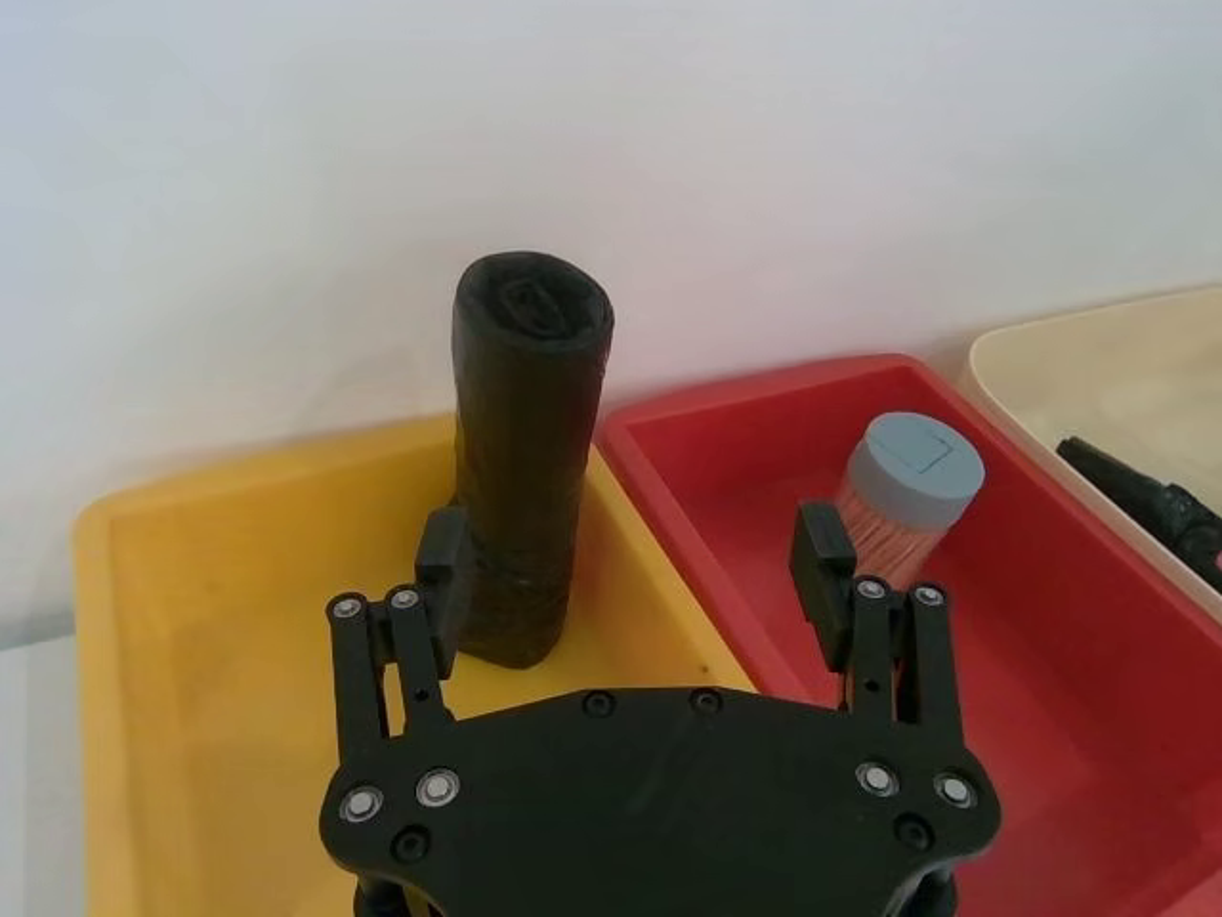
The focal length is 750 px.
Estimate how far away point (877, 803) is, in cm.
10.2
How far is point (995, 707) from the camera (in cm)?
32.4
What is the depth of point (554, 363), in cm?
19.6
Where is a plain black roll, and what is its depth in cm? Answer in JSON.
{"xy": [526, 480], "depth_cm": 22.9}
